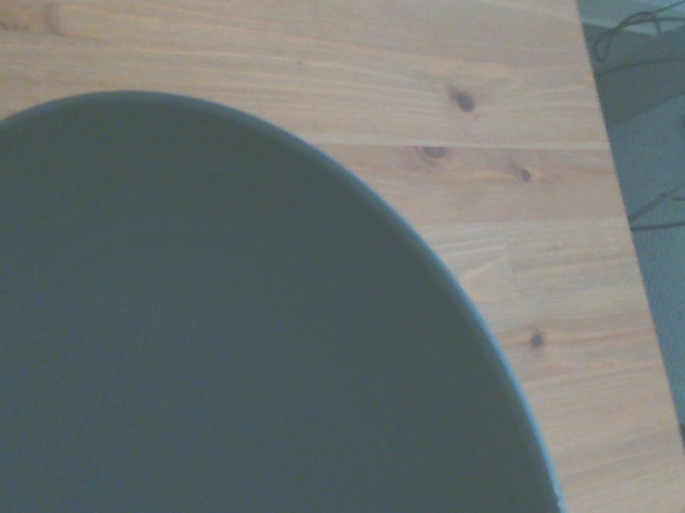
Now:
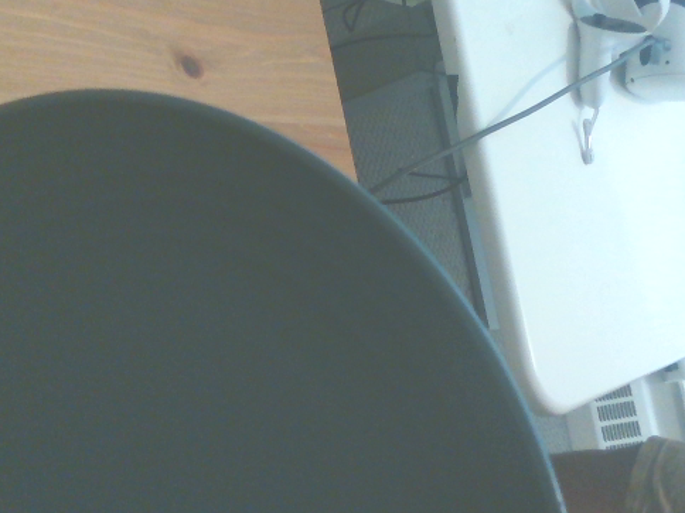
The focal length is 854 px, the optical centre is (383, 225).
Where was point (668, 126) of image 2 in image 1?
out of view
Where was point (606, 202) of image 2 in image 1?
out of view
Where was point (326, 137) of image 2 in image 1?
[590, 161]
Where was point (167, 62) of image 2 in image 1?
[444, 99]
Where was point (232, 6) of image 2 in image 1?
[500, 43]
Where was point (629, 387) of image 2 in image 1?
out of view
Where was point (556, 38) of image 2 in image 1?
out of view
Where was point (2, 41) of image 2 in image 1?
[309, 89]
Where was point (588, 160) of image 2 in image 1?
out of view
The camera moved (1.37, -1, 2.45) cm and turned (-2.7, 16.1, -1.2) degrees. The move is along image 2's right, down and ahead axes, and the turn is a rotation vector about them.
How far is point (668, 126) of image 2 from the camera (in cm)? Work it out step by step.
Match in image 1: out of view, so can't triangulate
Depth ≈ 103.5 cm
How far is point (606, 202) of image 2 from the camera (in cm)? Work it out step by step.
Match in image 1: out of view, so can't triangulate
Depth ≈ 83.9 cm
